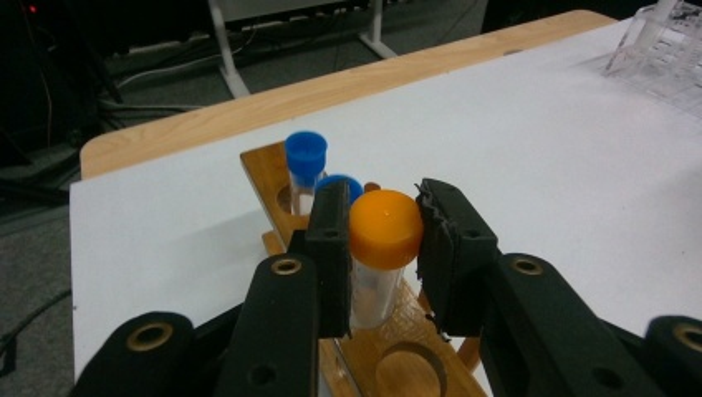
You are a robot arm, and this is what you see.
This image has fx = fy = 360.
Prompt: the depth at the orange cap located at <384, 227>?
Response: 0.09 m

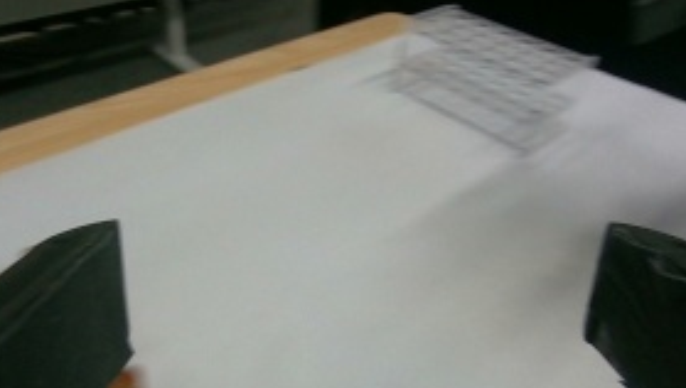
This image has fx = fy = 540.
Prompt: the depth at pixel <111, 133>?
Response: 0.48 m

